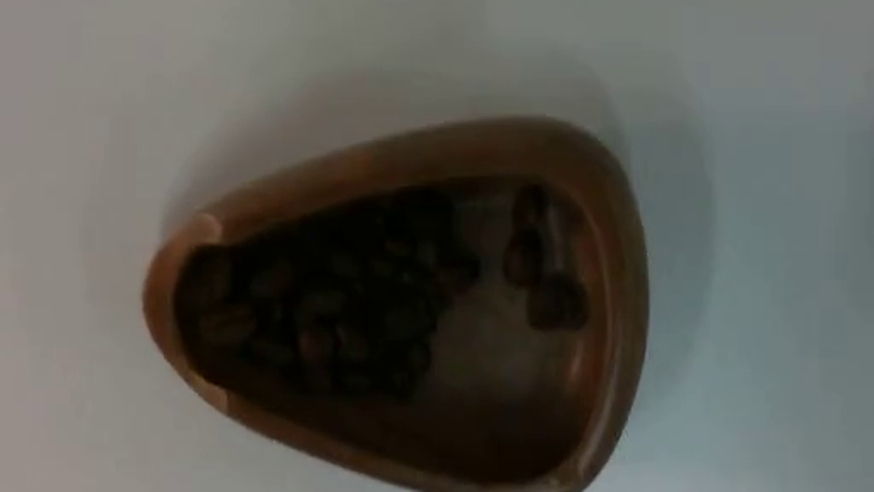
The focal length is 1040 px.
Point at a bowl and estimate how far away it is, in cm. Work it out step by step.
Pixel: (514, 419)
Endpoints: (145, 313), (647, 313)
Size in pixels = 647 − 145 = 502 px
Physical size ≈ 9.6 cm
Depth = focal length × physical size ÷ size in pixels = 1040 × 9.6 ÷ 502 = 19.9 cm
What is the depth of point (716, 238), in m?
0.211
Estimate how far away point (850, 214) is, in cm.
20.9
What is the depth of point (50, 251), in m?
0.214
